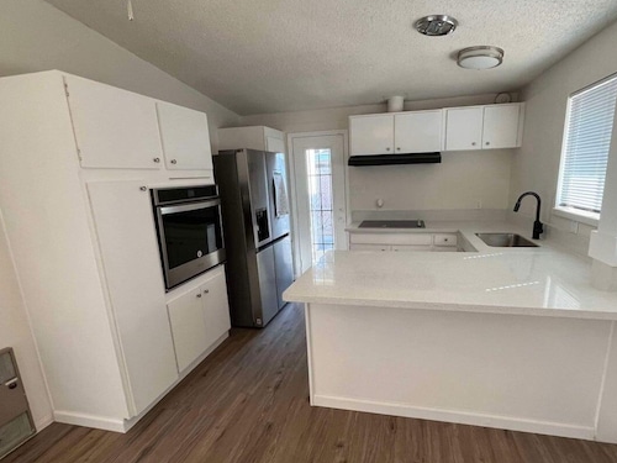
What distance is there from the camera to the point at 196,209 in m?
2.52

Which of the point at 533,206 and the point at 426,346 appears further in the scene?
the point at 533,206

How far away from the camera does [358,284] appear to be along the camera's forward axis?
1703mm

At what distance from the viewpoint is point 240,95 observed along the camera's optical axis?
365 centimetres

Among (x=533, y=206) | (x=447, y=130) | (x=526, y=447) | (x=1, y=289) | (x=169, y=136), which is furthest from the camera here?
(x=447, y=130)

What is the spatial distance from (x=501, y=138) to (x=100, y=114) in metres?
3.43

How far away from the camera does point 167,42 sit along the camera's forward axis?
253cm

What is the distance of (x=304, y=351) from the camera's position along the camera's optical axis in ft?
8.94

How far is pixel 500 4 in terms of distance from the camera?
1.78 m

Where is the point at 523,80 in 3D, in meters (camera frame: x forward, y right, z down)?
(3.05, 2.08, -1.44)

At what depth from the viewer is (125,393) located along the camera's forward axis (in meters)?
1.93

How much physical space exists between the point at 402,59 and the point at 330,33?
705 mm

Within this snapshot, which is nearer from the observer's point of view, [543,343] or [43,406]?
[543,343]

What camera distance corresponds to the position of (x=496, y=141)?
10.8 ft

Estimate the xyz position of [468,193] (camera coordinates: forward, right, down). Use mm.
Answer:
(3718, 1897, -443)

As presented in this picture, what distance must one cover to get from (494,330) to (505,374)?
266mm

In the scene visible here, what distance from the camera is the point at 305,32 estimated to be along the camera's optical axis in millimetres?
2237

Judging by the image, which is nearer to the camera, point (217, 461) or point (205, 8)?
point (217, 461)

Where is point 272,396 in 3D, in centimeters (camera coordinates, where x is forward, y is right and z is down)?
(218, -24, 112)

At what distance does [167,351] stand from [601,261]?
8.49ft

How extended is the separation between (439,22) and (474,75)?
1.23m

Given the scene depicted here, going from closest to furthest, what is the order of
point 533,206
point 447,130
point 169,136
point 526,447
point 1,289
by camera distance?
point 526,447 < point 1,289 < point 169,136 < point 533,206 < point 447,130

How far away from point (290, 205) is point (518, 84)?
2.87 m
